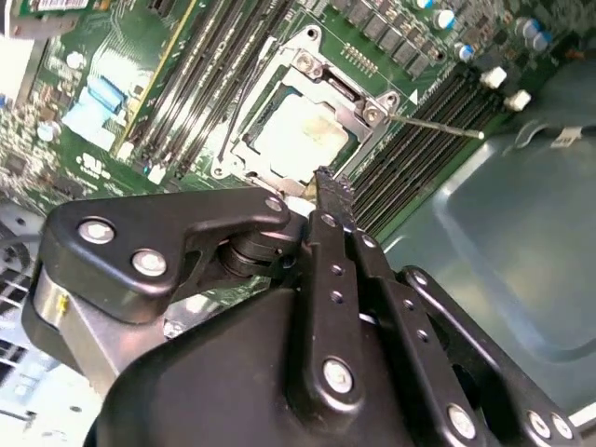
From the camera, how far is the chip @ column 303, row 130? Round it. Say it as you would aloud. -> Twenty-one centimetres.
From the camera, how far is the spot at column 95, row 170? Round it. Say it as you would aloud. -> Twenty-two centimetres.
From the camera, how far is the spot at column 536, row 342? Round it. Say it as you would aloud. -> Fourteen centimetres.
From the camera, how far is the spot at column 158, row 160? Round it. Say it as you would aloud. -> Twenty-one centimetres.
From the camera, how far is the spot at column 178, row 167? Round it. Say it as you would aloud. -> Twenty-two centimetres.
From the camera, how far is the spot at column 531, row 331? Round it. Say it as you would aloud. -> Fourteen centimetres.
